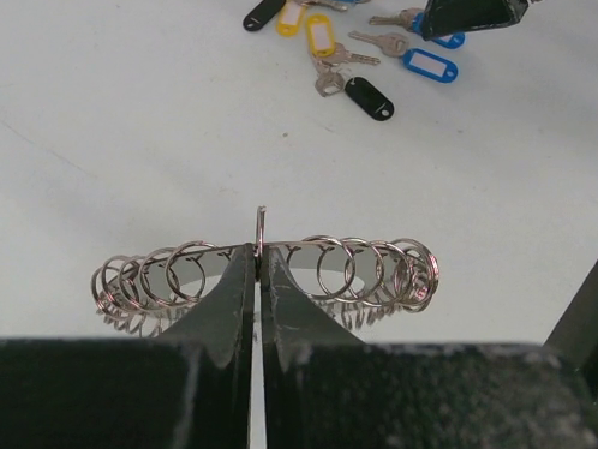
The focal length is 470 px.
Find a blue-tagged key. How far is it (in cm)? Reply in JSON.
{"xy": [423, 63], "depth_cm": 40.5}
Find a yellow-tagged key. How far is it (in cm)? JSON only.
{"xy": [322, 41], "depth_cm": 41.7}
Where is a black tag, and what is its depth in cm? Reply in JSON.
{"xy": [274, 3], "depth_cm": 43.2}
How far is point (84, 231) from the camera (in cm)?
37.4
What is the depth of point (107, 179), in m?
0.389
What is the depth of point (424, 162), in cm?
37.6
